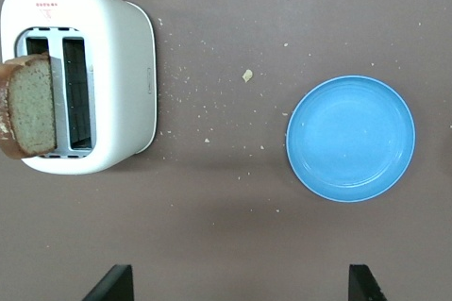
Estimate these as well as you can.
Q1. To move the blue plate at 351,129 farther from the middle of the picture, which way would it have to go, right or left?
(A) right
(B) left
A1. A

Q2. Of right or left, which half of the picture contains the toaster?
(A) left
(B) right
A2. A

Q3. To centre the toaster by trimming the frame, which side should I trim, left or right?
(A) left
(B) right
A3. B

